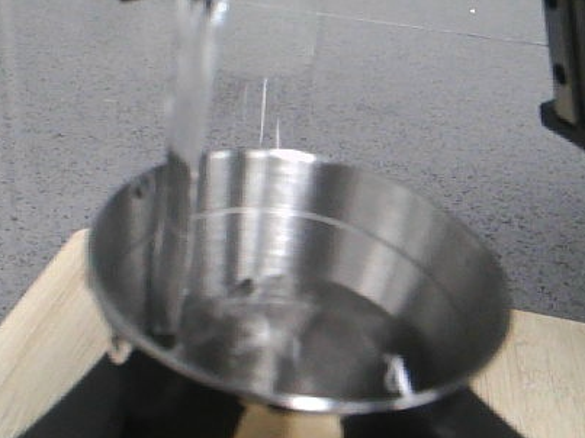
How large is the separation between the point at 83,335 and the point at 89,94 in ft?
0.864

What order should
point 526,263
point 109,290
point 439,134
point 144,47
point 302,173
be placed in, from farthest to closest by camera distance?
point 144,47 → point 439,134 → point 526,263 → point 302,173 → point 109,290

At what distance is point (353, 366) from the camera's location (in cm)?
10.2

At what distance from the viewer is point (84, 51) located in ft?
1.864

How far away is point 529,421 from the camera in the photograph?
0.273 metres

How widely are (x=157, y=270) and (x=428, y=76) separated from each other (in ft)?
1.787

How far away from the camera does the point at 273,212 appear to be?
0.108 meters

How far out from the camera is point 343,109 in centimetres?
52.7

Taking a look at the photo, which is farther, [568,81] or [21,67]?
[21,67]

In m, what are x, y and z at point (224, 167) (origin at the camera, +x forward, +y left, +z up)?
(0.103, 0.010, 0.007)

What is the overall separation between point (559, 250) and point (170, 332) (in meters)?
0.342

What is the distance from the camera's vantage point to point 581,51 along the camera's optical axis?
113 millimetres

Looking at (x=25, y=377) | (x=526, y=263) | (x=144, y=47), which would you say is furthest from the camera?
(x=144, y=47)

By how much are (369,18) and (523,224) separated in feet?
1.258

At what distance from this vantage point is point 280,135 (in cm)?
47.9

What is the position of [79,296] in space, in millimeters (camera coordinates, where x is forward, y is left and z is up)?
(296, 88, -32)

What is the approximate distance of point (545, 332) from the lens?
318mm

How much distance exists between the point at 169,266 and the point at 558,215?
1.236 ft

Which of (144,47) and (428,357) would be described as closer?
(428,357)

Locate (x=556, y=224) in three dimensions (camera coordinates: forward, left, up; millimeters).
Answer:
(426, -154, -2)

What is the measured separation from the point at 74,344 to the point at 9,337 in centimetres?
2.5

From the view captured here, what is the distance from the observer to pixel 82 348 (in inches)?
10.80

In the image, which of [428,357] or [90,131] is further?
[90,131]
